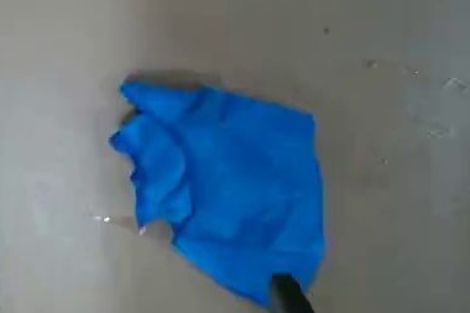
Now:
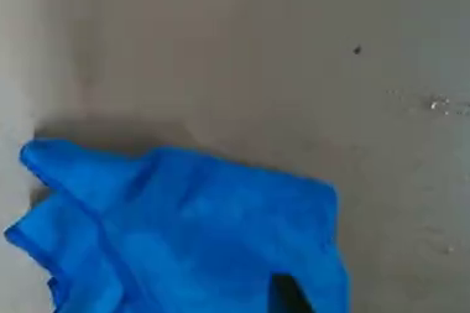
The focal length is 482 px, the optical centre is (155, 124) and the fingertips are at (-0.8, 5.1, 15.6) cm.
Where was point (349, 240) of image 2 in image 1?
[323, 149]
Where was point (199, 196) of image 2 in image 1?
[231, 118]
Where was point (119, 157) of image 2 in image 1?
[181, 92]
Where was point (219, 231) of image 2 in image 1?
[243, 140]
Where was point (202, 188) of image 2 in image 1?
[232, 113]
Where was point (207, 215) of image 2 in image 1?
[235, 130]
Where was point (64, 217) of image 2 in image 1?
[148, 128]
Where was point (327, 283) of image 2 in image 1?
[309, 177]
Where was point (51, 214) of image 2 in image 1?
[140, 126]
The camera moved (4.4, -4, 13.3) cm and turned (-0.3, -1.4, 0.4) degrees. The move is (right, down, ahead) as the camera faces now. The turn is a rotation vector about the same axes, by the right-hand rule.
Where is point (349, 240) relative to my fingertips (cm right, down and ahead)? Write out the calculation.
Same point in image 1: (323, 149)
Lens distortion: small
Without the rotation = (323, 149) rotated by (0.3, 1.4, -0.4) degrees = (336, 145)
Disparity in y = 145 - 240 = -95 px
Pixels from centre = 145 - 124 = 21 px
Depth = (focal length · move down - pixels from centre · move ahead) / disparity = (482 · (-4) - 21 · 13.3) / (-95) = (-1928 - 279.3) / (-95) = -2207.3 / (-95) = 23.2 cm
Right of the camera ≈ 9.5 cm
Down from the camera ≈ 5.7 cm
From the fingertips = (right, down, depth) - fingertips = (9.5, 5.7, 23.2) - (-0.8, 5.1, 15.6) = (10.3, 0.6, 7.6) cm
Between the fingers? no
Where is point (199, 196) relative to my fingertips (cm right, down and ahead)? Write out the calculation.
Same point in image 1: (231, 118)
Lens distortion: small
Without the rotation = (231, 118) rotated by (0.3, 1.4, -0.4) degrees = (243, 115)
Disparity in y = 115 - 196 = -81 px
Pixels from centre = 115 - 124 = -9 px
Depth = (focal length · move down - pixels from centre · move ahead) / disparity = (482 · (-4) - (-9) · 13.3) / (-81) = (-1928 - (-119.7)) / (-81) = -1808.3 / (-81) = 22.3 cm
Right of the camera = (x - centre x) · depth / focal length = (199 - 155) · 22.3 / 482 = 2.0 cm
Down from the camera = (y - centre y) · depth / focal length = (196 - 124) · 22.3 / 482 = 3.3 cm
From the fingertips = (right, down, depth) - fingertips = (2.0, 3.3, 22.3) - (-0.8, 5.1, 15.6) = (2.8, -1.8, 6.7) cm
Between the fingers? no
